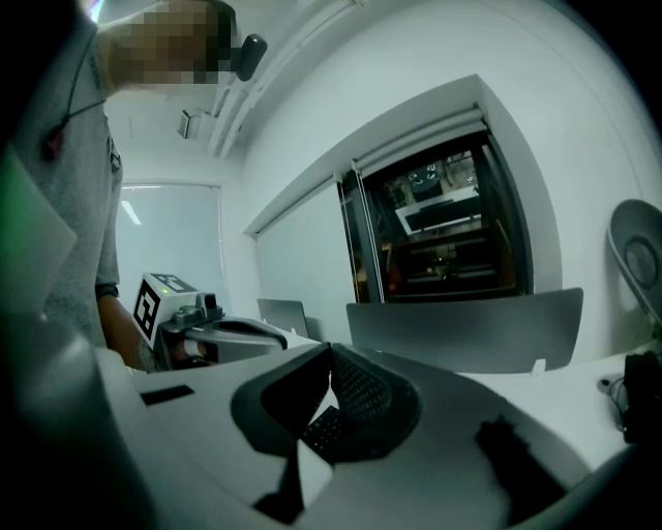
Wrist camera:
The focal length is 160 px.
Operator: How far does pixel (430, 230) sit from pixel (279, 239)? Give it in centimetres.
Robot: About 116.8 centimetres
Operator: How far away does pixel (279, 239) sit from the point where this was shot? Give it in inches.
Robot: About 52.6 inches
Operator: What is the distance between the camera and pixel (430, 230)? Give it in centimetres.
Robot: About 79.8 centimetres
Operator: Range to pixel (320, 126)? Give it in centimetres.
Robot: About 73.2 centimetres
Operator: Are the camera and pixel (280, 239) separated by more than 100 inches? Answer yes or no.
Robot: No
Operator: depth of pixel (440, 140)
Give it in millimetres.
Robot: About 532 millimetres
